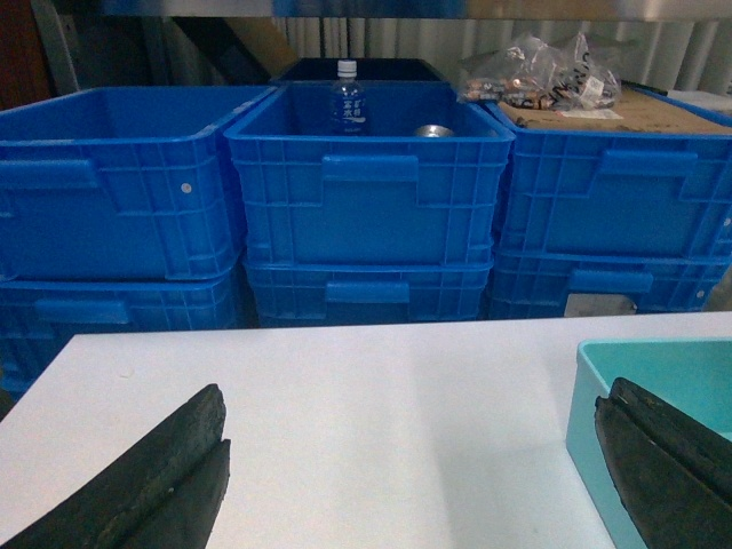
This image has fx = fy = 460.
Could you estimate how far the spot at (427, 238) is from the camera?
557 millimetres
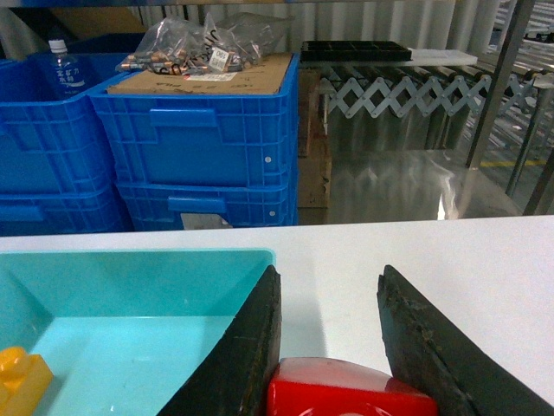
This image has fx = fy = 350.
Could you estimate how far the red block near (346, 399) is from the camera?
64 millimetres
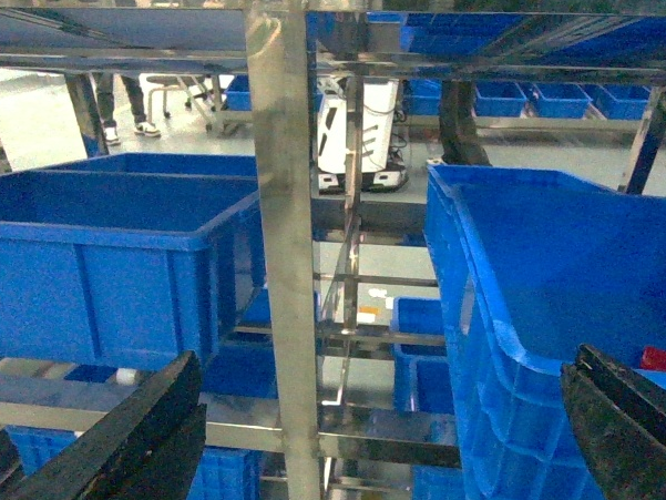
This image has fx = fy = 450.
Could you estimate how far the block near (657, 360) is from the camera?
506 millimetres
